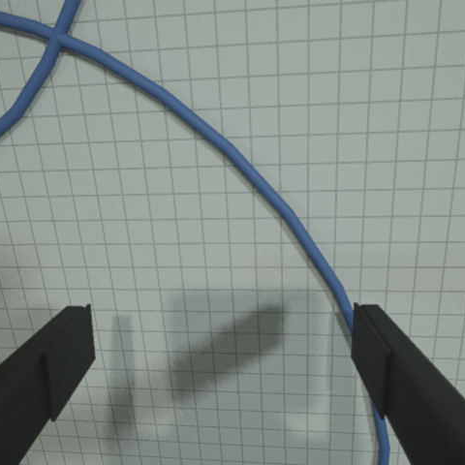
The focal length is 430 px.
Question: How should I move, left or right, to get my gripper in line with the spot at pixel (364, 7)?
Answer: Right

Question: Straight-line distance, gripper fingertips to the spot at pixel (220, 451) (centimeters)? Roughly is fine.
Answer: 9 centimeters

Question: How far the fingers are from the spot at pixel (124, 243) (centimeters)? Roughly is fine.
Answer: 5 centimeters

Question: How far in the gripper's pointing direction does the spot at pixel (364, 7) lie beyond the fingertips (centimeters)? Roughly is fine.
Answer: 2 centimeters

Question: How far is the spot at pixel (364, 7) displaced vertically from the end effector's aim, in the end effector frame (centimeters)? Roughly is fine.
Answer: Up: 9 centimeters

